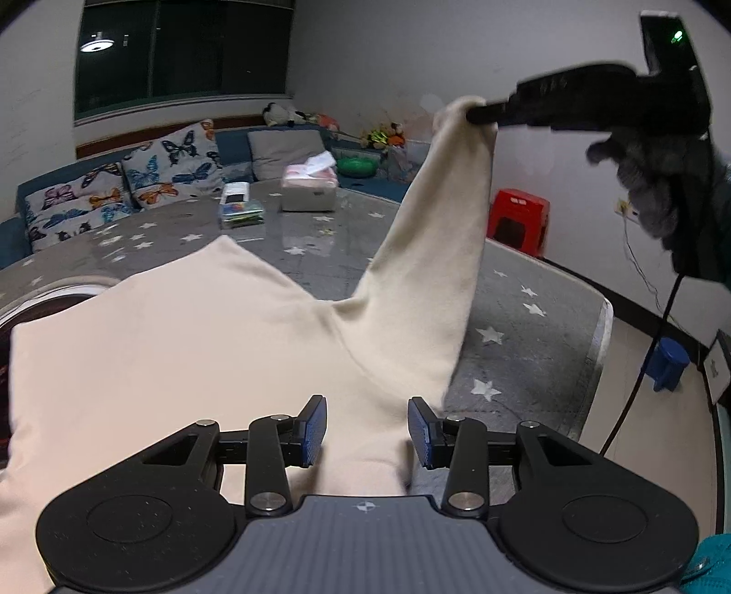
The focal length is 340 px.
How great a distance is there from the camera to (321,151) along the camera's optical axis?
7.500ft

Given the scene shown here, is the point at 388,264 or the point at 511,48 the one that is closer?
the point at 388,264

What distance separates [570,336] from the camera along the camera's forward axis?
0.946 ft

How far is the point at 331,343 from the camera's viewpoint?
0.24m

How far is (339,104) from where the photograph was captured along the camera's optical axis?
7.978 feet

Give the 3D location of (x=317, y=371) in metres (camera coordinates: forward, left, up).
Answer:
(0.217, 0.033, -0.032)

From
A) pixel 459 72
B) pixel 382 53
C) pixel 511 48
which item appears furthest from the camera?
pixel 382 53

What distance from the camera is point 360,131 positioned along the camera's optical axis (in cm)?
242.3

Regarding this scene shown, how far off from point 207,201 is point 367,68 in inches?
93.06

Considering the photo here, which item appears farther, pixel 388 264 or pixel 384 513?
pixel 388 264

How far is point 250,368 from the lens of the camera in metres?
0.21

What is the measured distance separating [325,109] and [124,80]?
177.9 centimetres

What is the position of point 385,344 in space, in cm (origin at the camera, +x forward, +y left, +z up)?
(23.9, -1.3, -1.6)

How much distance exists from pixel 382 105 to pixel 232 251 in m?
2.44

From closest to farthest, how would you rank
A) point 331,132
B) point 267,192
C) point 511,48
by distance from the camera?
point 267,192, point 511,48, point 331,132

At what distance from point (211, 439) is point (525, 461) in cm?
8.2

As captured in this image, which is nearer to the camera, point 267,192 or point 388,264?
point 388,264

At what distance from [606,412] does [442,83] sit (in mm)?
2158

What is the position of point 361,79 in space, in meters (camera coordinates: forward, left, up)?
(2.195, 0.051, 1.919)

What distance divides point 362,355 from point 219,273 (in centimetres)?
17.9

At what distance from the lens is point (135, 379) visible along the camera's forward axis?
193 mm

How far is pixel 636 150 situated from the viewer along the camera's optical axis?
136 mm

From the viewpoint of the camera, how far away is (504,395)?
0.725ft
